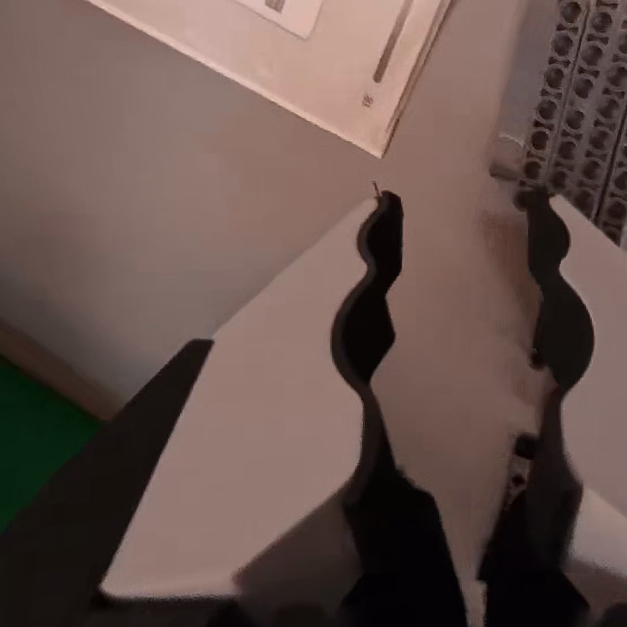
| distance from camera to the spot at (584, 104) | 0.147 meters |
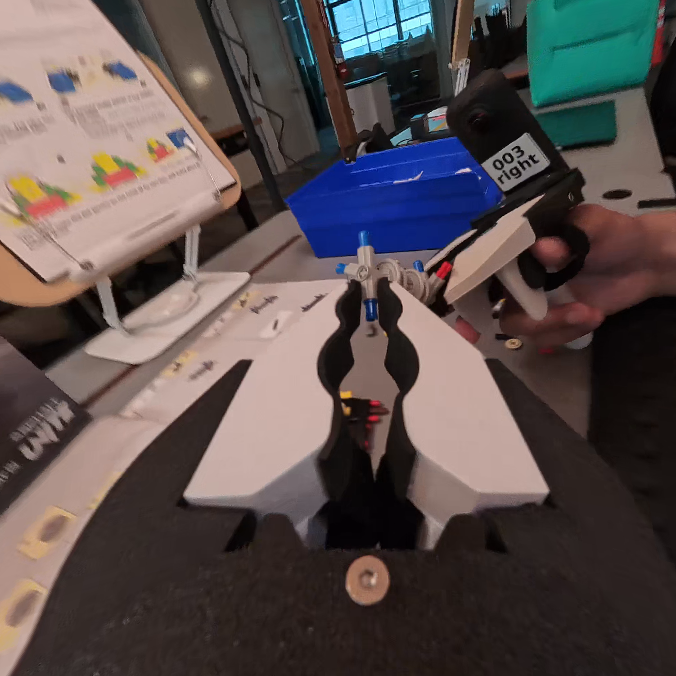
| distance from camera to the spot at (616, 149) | 0.597 meters |
